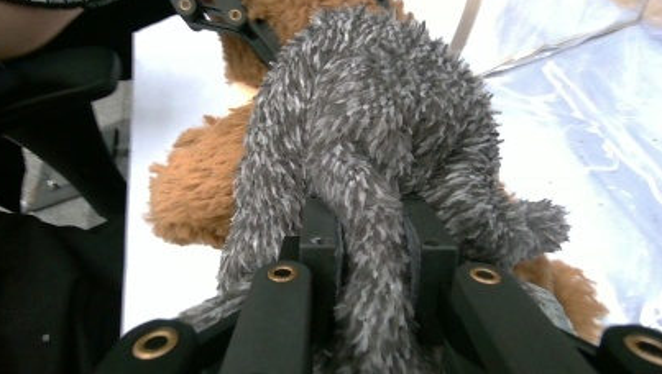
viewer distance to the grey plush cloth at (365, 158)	0.096 m
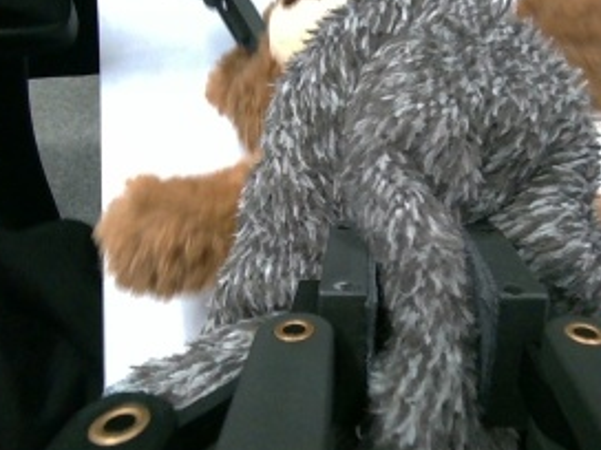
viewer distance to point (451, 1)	0.104 m
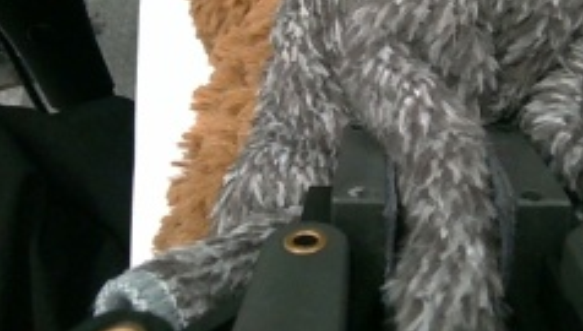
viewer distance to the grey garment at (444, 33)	0.088 m
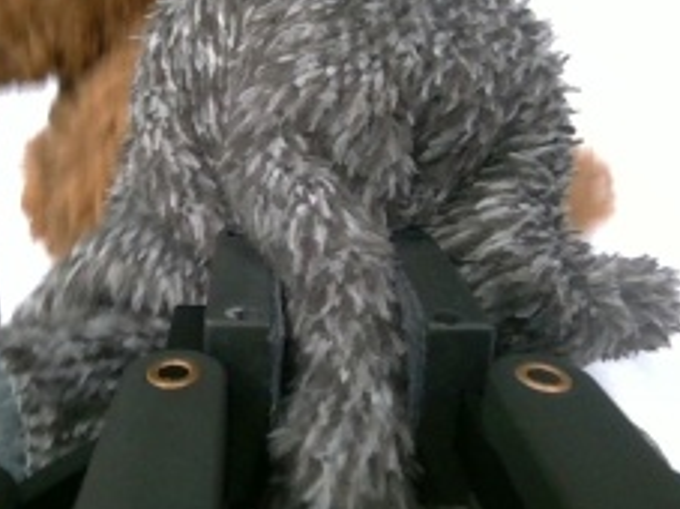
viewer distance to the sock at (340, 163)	0.092 m
